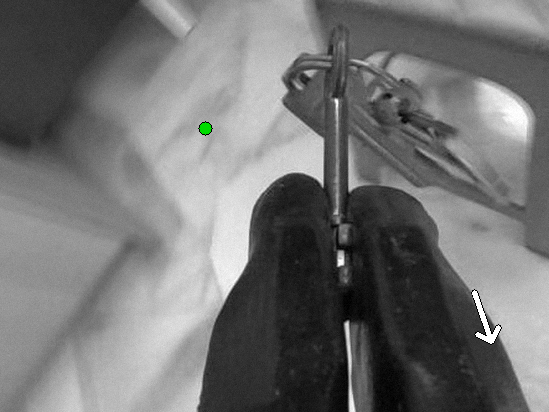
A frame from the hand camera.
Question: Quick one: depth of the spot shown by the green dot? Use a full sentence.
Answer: The distance from the camera to the spot shown by the green dot is 95.8 cm.

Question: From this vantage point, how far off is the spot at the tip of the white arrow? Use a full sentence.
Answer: As far as I can tell, the spot at the tip of the white arrow is 6.3 cm from the camera.

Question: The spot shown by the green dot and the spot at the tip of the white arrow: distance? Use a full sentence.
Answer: The Euclidean distance from the spot shown by the green dot to the spot at the tip of the white arrow measures 92.4 cm.

